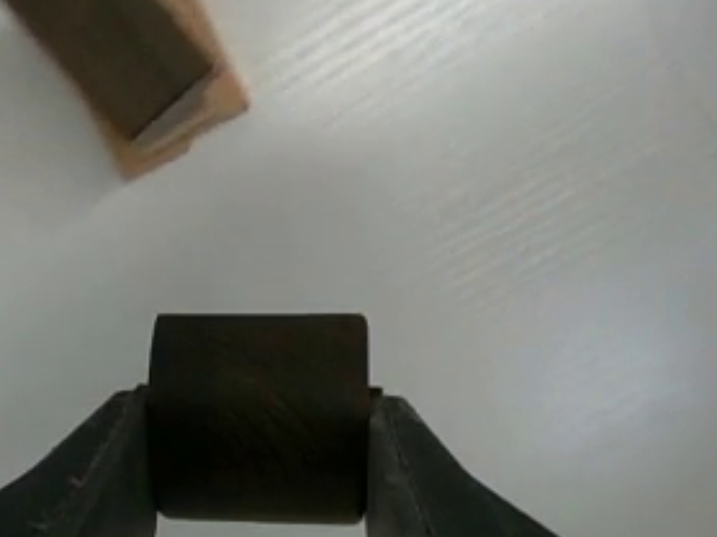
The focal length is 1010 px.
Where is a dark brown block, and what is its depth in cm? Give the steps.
Pixel: (263, 402)
Edges: (258, 314), (258, 520)
Size in the image = 520 − 314 = 206 px
True size ≈ 3.0 cm
Depth = focal length × true size / size in the image = 1010 × 3.0 / 206 = 14.7 cm
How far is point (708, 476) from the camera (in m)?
0.365
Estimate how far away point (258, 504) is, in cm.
14.5
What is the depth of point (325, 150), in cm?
34.8
